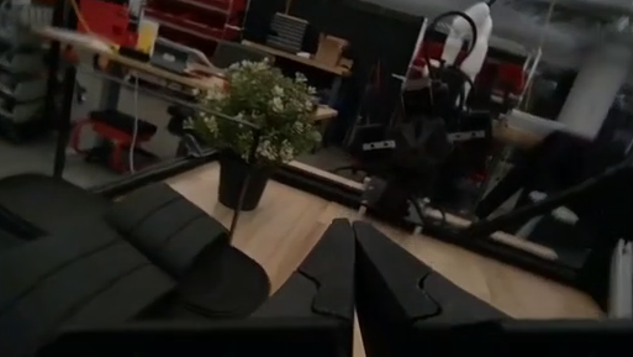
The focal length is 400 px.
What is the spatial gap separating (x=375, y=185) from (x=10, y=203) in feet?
2.022

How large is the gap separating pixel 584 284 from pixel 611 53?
4803 mm

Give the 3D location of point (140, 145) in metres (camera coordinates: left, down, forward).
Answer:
(1.256, -0.237, 2.825)

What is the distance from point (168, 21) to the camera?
5067 mm

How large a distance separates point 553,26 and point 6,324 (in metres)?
5.482

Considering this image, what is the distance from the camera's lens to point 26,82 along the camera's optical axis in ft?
8.845

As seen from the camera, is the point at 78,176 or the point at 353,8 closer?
the point at 78,176

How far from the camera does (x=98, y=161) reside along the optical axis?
2815 mm

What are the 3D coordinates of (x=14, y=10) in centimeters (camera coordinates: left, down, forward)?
(192.5, -106.9, 249.2)

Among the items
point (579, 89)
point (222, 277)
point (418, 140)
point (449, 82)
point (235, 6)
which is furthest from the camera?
point (235, 6)

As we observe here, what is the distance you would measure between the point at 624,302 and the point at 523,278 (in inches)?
5.76

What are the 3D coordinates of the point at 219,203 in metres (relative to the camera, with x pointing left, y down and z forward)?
(0.152, 0.038, 0.622)

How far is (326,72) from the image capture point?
4.901 metres

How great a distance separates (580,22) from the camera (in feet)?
14.550

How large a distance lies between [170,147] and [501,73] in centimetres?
355.1

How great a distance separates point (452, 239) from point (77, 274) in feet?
2.142

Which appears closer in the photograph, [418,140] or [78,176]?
[418,140]

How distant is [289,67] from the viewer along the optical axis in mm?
5003

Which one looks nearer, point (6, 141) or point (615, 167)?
point (615, 167)

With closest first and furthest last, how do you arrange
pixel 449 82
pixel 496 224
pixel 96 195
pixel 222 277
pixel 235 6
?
1. pixel 222 277
2. pixel 96 195
3. pixel 449 82
4. pixel 496 224
5. pixel 235 6

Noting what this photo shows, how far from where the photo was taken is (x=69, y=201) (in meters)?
0.341

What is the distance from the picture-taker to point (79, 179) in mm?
2500

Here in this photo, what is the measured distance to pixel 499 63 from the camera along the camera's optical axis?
443.4 centimetres
